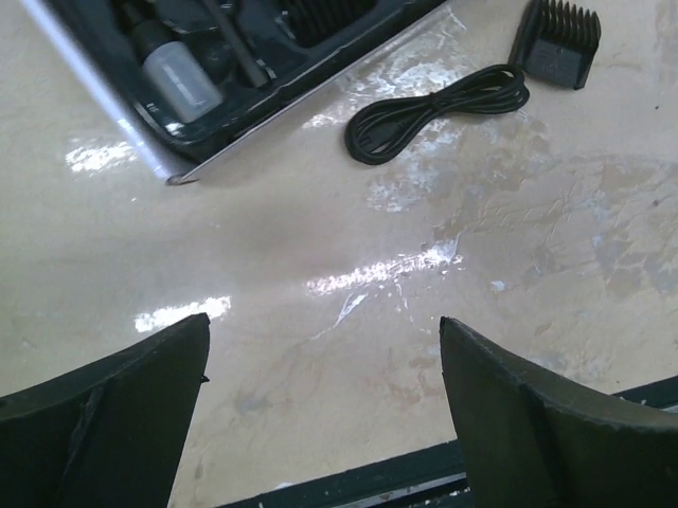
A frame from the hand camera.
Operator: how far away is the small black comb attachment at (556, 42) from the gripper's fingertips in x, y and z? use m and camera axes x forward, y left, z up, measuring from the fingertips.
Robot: (0.096, -0.134, 0.153)
